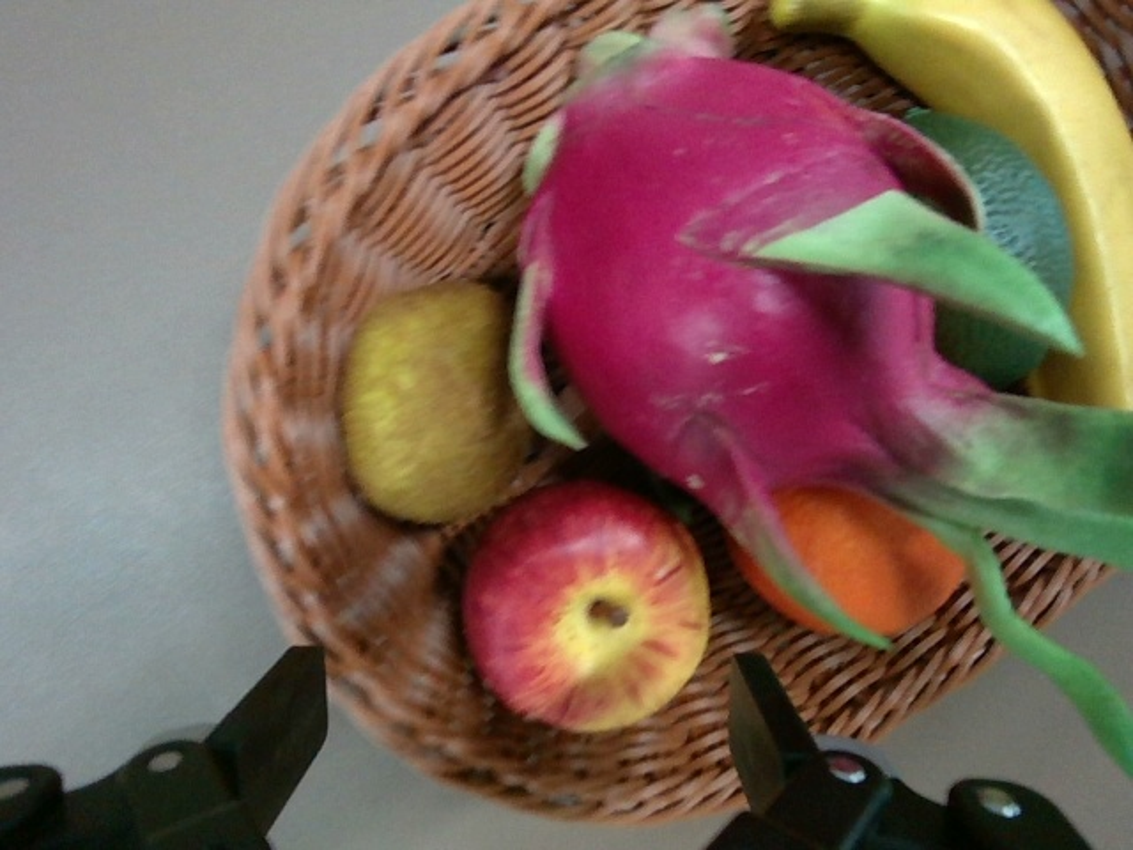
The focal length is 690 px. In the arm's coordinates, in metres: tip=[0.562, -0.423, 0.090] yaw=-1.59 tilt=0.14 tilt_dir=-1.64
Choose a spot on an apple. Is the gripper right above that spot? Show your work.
Apple: at (588, 604)
Where the gripper would land: (523, 661)
Error right in the picture ≈ 0.018 m
Error up in the picture ≈ 0.013 m
Picture right, in the arm's axes = (cos(yaw), sin(yaw)) = (cos(-1.59), sin(-1.59)) = (-0.019, -1.000)
Picture up, in the arm's axes = (-sin(yaw), cos(yaw)) = (1.000, -0.019)
Move = error right × picture right + error up × picture up = 0.018 × (-0.019, -1.000) + 0.013 × (1.000, -0.019) = (0.013, -0.018) m
Goal = tip + move = (0.562, -0.423) + (0.013, -0.018) = (0.575, -0.441) m
Length of the move = √(0.013² + (-0.018)²) = 0.022 m
Lined up (within 0.02 m)? 0.022 ≥ 0.02, so no
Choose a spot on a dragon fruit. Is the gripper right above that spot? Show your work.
Dragon fruit: at (744, 339)
Where the gripper would land: (523, 661)
Error right in the picture ≈ 0.046 m
Error up in the picture ≈ 0.083 m
Picture right, in the arm's axes = (cos(yaw), sin(yaw)) = (cos(-1.59), sin(-1.59)) = (-0.019, -1.000)
Picture up, in the arm's axes = (-sin(yaw), cos(yaw)) = (1.000, -0.019)
Move = error right × picture right + error up × picture up = 0.046 × (-0.019, -1.000) + 0.083 × (1.000, -0.019) = (0.082, -0.048) m
Goal = tip + move = (0.562, -0.423) + (0.082, -0.048) = (0.644, -0.471) m
Length of the move = √(0.082² + (-0.048)²) = 0.095 m
Lined up (within 0.02 m)? 0.095 ≥ 0.02, so no
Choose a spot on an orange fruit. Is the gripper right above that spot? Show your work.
Orange fruit: at (850, 558)
Where the gripper would land: (523, 661)
Error right in the picture ≈ 0.093 m
Error up in the picture ≈ 0.022 m
Picture right, in the arm's axes = (cos(yaw), sin(yaw)) = (cos(-1.59), sin(-1.59)) = (-0.019, -1.000)
Picture up, in the arm's axes = (-sin(yaw), cos(yaw)) = (1.000, -0.019)
Move = error right × picture right + error up × picture up = 0.093 × (-0.019, -1.000) + 0.022 × (1.000, -0.019) = (0.020, -0.093) m
Goal = tip + move = (0.562, -0.423) + (0.020, -0.093) = (0.582, -0.516) m
Length of the move = √(0.020² + (-0.093)²) = 0.095 m
Lined up (within 0.02 m)? 0.095 ≥ 0.02, so no
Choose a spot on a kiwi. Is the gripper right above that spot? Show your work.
Kiwi: at (425, 406)
Where the gripper would land: (523, 661)
Error right in the picture ≈ -0.023 m
Error up in the picture ≈ 0.069 m
Picture right, in the arm's axes = (cos(yaw), sin(yaw)) = (cos(-1.59), sin(-1.59)) = (-0.019, -1.000)
Picture up, in the arm's axes = (-sin(yaw), cos(yaw)) = (1.000, -0.019)
Move = error right × picture right + error up × picture up = -0.023 × (-0.019, -1.000) + 0.069 × (1.000, -0.019) = (0.069, 0.022) m
Goal = tip + move = (0.562, -0.423) + (0.069, 0.022) = (0.631, -0.401) m
Length of the move = √(0.069² + 0.022²) = 0.072 m
Lined up (within 0.02 m)? 0.072 ≥ 0.02, so no
